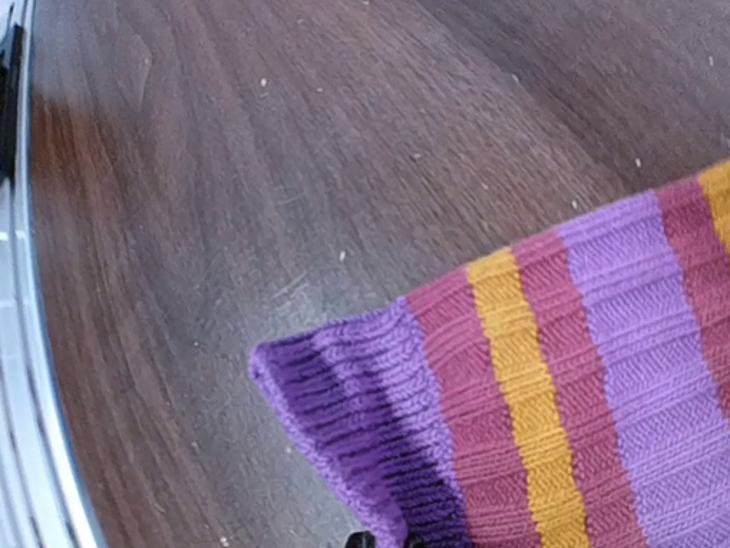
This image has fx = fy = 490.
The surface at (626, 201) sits 3.4 inches from the camera.
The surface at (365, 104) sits 5.0 inches from the camera.
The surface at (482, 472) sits 3.4 inches from the camera.
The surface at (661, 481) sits 2.8 inches from the camera.
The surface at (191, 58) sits 6.7 inches from the camera.
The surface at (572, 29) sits 4.2 inches from the camera.
